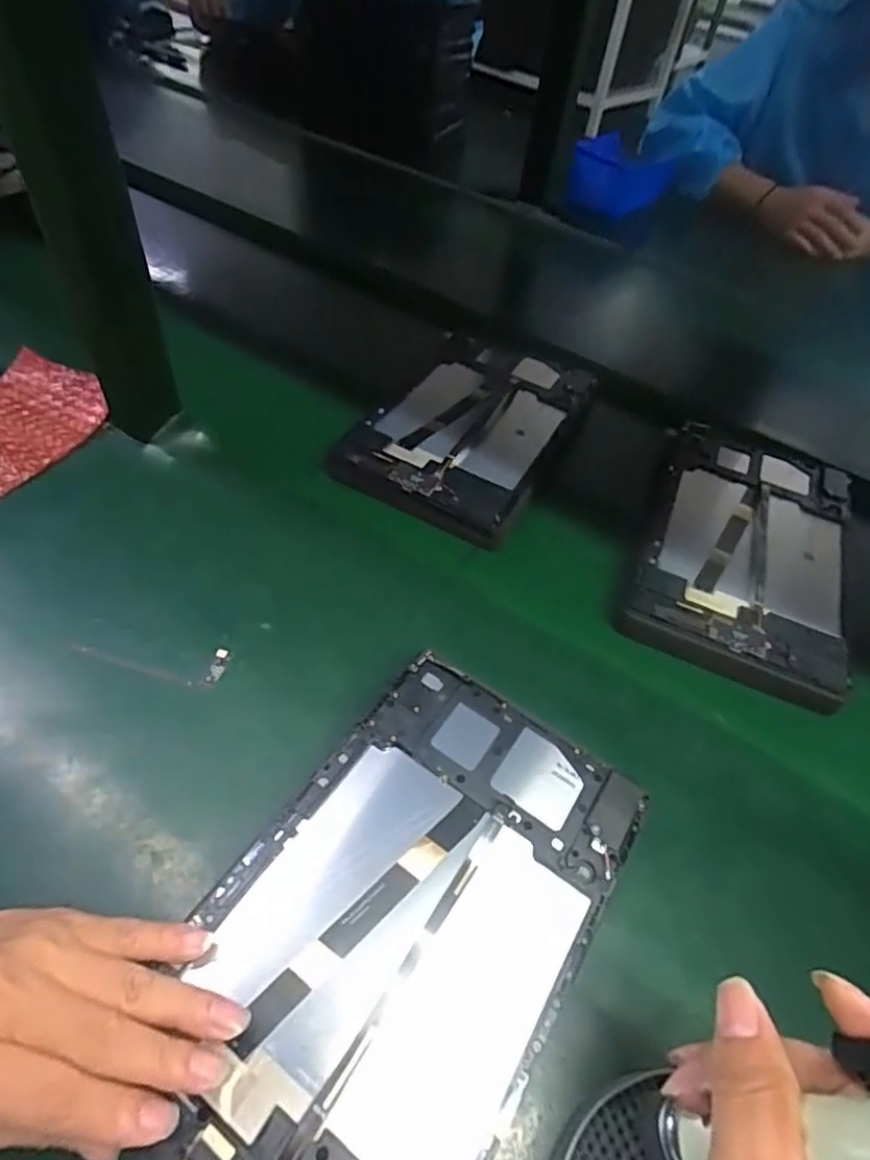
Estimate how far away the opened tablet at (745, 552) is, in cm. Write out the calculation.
Edge pixels: (616, 598), (848, 679)
Physical span ≈ 19.2 cm
Span in pixels = √((848 - 616)² + (679 - 598)²) = 246 px
Focal length ≈ 610 px
Depth = focal length · physical span / span in pixels = 610 · 19.2 / 246 = 47.6 cm
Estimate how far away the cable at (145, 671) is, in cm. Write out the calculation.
Edge pixels: (72, 650), (230, 653)
Physical span ≈ 9.7 cm
Span in pixels = √((230 - 72)² + (653 - 650)²) = 158 px
Depth = focal length · physical span / span in pixels = 610 · 9.7 / 158 = 37.4 cm
